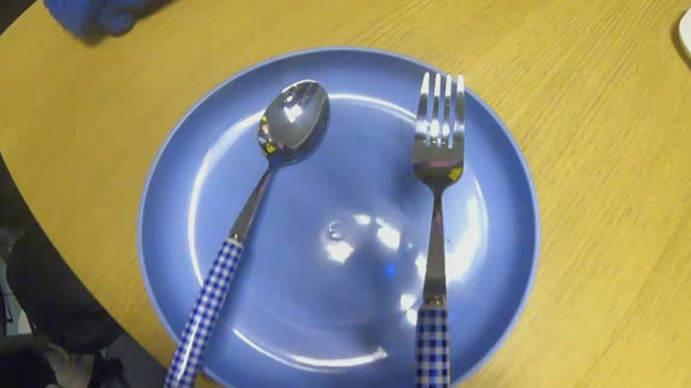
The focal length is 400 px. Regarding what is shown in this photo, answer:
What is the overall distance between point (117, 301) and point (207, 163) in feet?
0.37

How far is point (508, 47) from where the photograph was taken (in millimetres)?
243

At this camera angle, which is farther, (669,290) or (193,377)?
(669,290)

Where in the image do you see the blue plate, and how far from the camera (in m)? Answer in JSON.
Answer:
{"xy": [280, 331], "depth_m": 0.200}

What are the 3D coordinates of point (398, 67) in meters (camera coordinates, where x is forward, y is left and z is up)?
(0.207, -0.026, 0.081)

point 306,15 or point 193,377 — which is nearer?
point 193,377

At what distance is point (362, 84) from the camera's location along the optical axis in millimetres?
219

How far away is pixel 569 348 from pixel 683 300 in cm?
10.3

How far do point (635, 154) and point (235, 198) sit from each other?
25.9cm

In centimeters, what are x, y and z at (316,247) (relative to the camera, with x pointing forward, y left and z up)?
(21.0, 1.6, -3.2)

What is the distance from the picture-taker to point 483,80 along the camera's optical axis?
0.24 metres

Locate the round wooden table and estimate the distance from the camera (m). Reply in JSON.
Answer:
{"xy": [643, 235], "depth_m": 0.205}

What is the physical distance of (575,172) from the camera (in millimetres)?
218

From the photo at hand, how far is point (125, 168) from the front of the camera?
0.23 metres

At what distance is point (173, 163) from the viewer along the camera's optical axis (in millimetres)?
204

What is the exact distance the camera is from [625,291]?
0.20 metres

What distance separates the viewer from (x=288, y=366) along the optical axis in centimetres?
19.1

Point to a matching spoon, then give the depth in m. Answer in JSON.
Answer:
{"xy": [249, 216], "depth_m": 0.203}

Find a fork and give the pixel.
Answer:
(438, 180)

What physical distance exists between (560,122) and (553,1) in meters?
0.14
